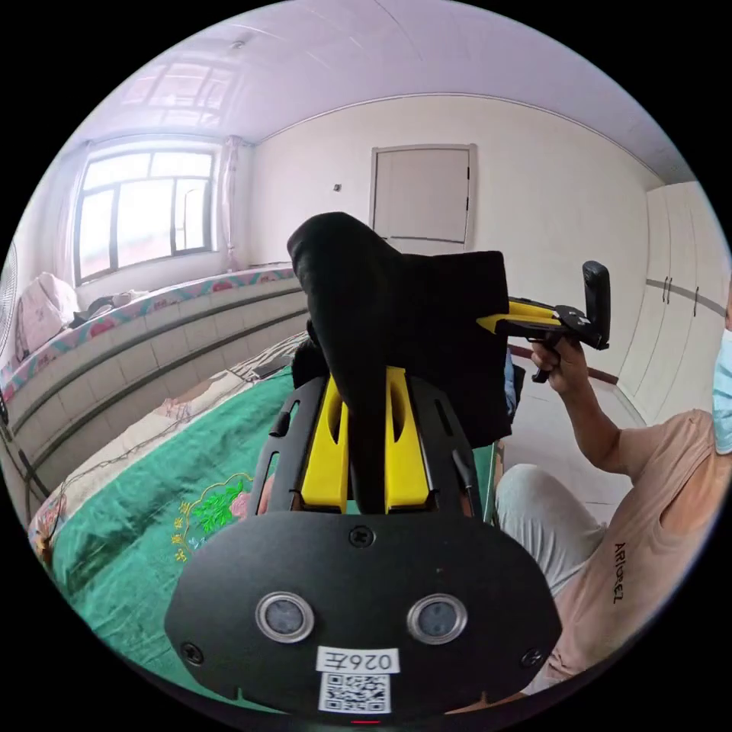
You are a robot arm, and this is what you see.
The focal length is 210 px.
What is the distance between the camera and pixel (294,462)? Reply in plain English.

It's roughly 0.07 m from the lens.

In this photo, does pixel (472,238) lie less than 1 m from the point the shot was taken from? Yes or no?

no

Which one is more in the foreground, pixel (308,463) or pixel (200,270)? Reply in plain English.

Pixel (308,463) is closest.

